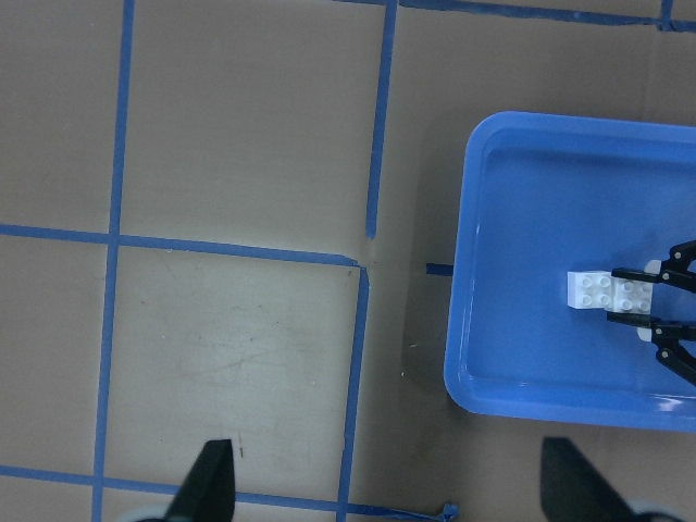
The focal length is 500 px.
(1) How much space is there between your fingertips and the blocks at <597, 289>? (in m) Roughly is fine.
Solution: 0.35 m.
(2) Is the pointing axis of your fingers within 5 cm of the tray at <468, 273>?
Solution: Nope.
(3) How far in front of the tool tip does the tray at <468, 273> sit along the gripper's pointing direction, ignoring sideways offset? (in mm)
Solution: 282 mm.
